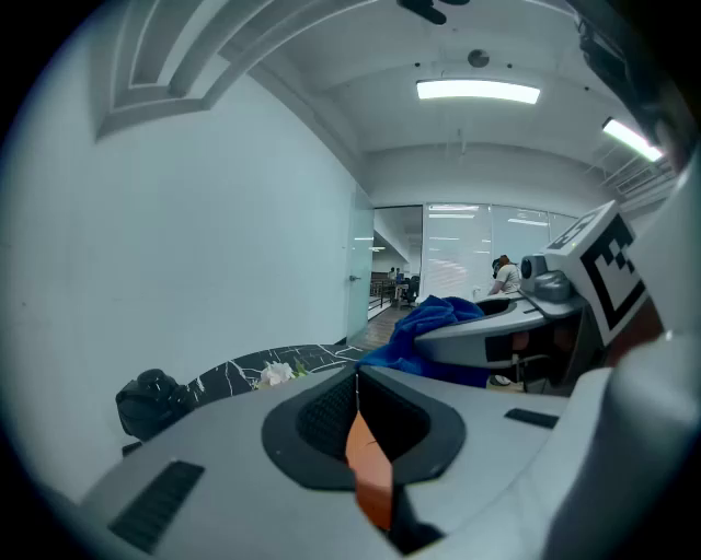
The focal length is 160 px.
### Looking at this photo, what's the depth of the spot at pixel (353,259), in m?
The depth is 2.205 m.

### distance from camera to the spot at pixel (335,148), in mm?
Somewhere near 1736 mm.

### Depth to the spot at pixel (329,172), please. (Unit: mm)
Its depth is about 1647 mm.

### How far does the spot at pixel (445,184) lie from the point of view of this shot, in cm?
That's 217.5 cm.

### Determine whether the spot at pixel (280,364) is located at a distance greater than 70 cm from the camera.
no

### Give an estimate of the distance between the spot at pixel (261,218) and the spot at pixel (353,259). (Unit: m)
About 1.359 m, straight-line.

